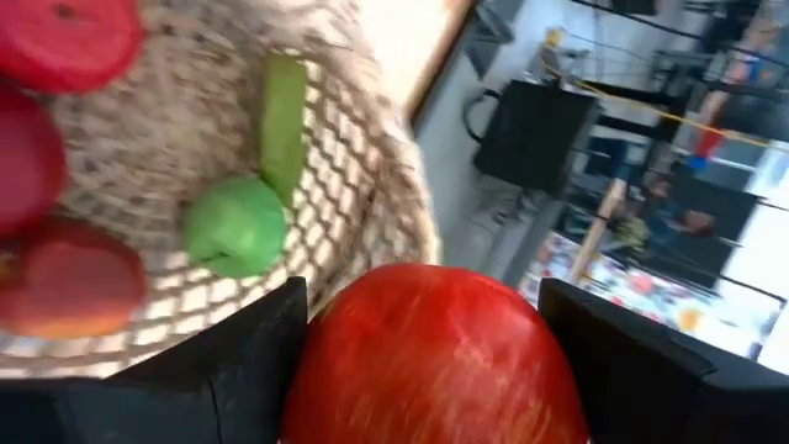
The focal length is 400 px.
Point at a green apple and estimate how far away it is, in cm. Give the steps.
Location: (234, 226)
Edges: (185, 238), (283, 218)
Size in pixels = sqrt((283 - 185)^2 + (238 - 218)^2) = 100 px
True size: about 7.4 cm
Depth = focal length * true size / size in pixels = 400 * 7.4 / 100 = 29.6 cm
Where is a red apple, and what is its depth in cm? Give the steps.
Location: (72, 271)
Edges: (73, 220), (73, 337)
Size in pixels = 337 - 220 = 117 px
True size: about 7.2 cm
Depth = focal length * true size / size in pixels = 400 * 7.2 / 117 = 24.6 cm
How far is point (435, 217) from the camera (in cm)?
248.0
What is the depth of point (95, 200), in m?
0.279
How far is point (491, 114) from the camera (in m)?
2.485
